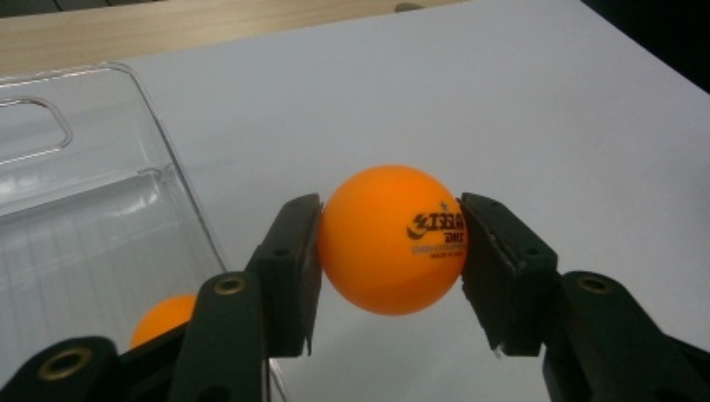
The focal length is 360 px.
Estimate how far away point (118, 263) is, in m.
0.191
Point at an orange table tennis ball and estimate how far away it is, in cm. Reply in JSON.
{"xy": [392, 238], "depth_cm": 7.1}
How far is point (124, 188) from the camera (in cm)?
21.4
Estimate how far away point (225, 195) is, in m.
0.225
